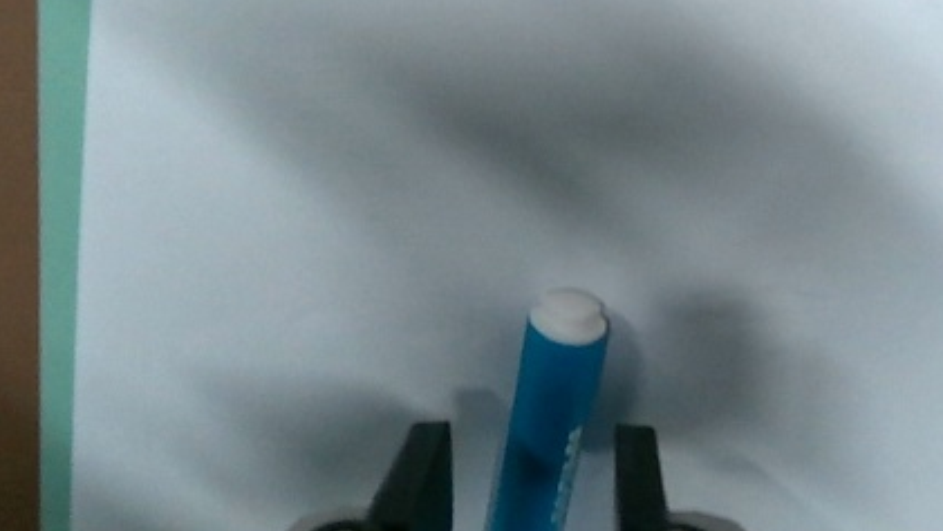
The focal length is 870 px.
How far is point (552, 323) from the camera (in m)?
0.172
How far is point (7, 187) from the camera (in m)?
0.178
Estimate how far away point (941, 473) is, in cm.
18.4
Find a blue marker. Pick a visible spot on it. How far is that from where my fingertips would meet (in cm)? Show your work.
Where the fingertips would meet: pixel (537, 480), depth: about 16.4 cm
Blue marker: pixel (536, 487), depth: about 17.4 cm
Forward = object depth - fingertip depth = 17.4 - 16.4 = 1.0 cm
Right of the fingertips: about -0.1 cm
Down from the fingertips: about 0.5 cm
Total distance = sqrt(forward^2 + right^2 + down^2) = sqrt(1.0^2 + (-0.1)^2 + 0.5^2) = 1.1 cm
